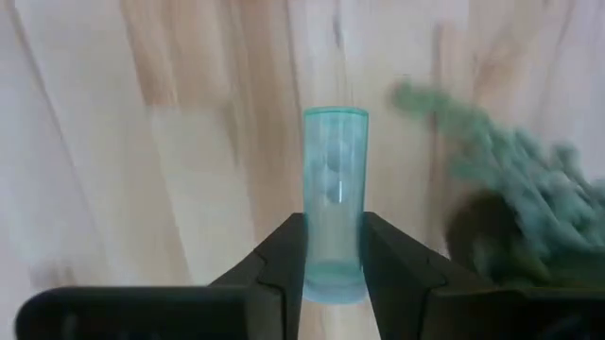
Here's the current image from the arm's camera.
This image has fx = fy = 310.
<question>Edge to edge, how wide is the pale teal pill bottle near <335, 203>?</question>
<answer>about 1.9 centimetres</answer>
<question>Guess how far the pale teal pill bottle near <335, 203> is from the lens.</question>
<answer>about 9.7 centimetres</answer>
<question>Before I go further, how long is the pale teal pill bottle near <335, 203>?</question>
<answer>about 6.3 centimetres</answer>
